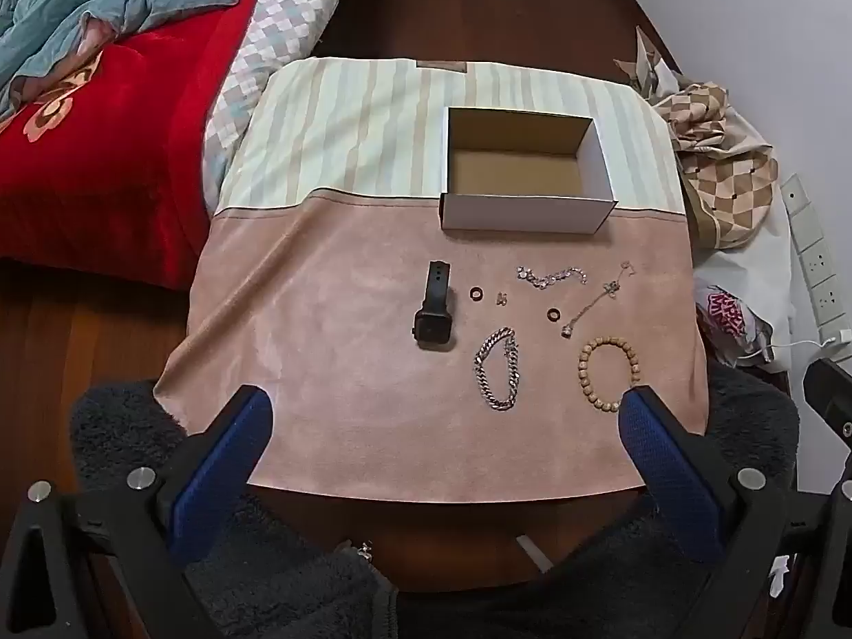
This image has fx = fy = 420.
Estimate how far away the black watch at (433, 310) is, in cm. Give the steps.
Real span ≈ 8.0 cm
Opposite edges: (429, 345), (441, 261)
Span in pixels = sqrt((441 - 429)^2 + (345 - 261)^2) = 85 px
Depth = focal length * real span / span in pixels = 420 * 8.0 / 85 = 39.5 cm
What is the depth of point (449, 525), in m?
0.712
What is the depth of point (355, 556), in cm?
25.7
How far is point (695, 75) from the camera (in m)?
1.106
